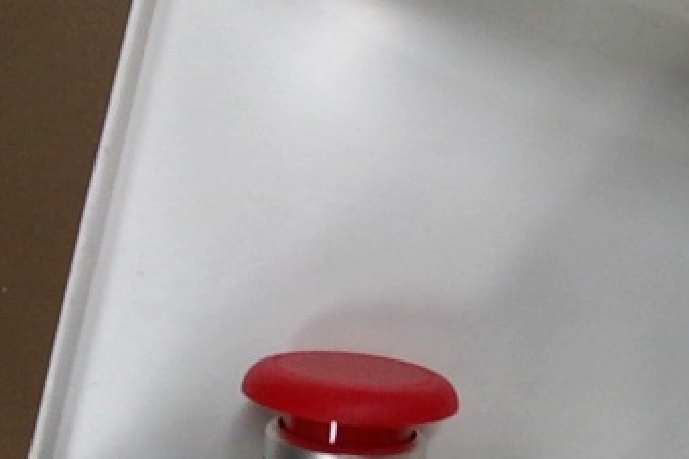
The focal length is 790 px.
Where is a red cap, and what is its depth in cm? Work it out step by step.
Location: (340, 401)
Endpoints: (243, 393), (454, 412)
Apparent size = √((454 − 243)² + (412 − 393)²) = 212 px
Physical size ≈ 3.7 cm
Depth = focal length × physical size / apparent size = 790 × 3.7 / 212 = 13.8 cm
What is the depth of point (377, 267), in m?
0.163
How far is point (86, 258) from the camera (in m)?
0.160
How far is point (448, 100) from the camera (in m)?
0.161
